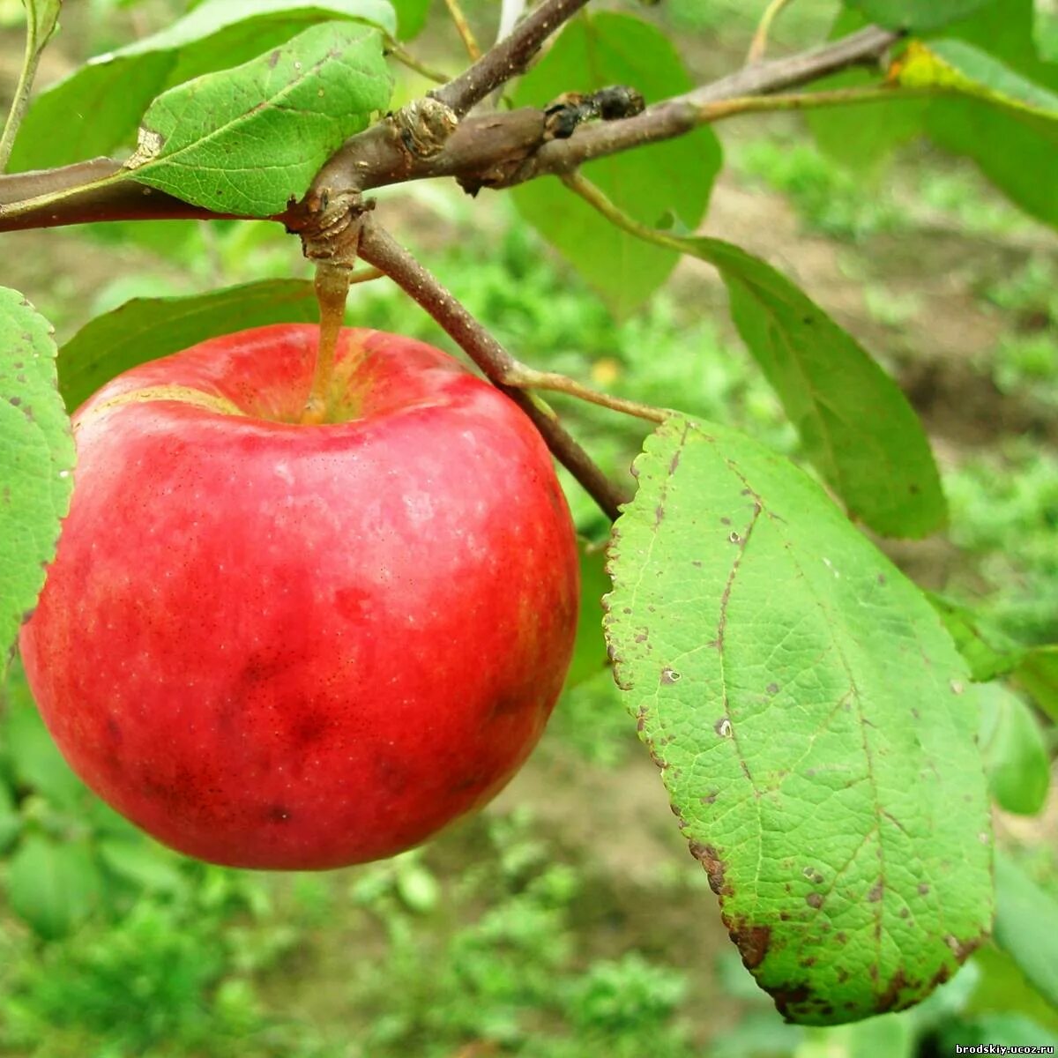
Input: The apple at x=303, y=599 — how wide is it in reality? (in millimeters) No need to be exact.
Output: 72
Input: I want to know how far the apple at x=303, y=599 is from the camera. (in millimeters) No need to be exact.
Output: 250
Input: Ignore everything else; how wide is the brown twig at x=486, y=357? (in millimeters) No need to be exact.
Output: 4
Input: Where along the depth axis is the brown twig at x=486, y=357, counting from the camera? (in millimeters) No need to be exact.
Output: 279
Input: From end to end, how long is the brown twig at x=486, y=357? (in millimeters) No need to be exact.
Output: 53
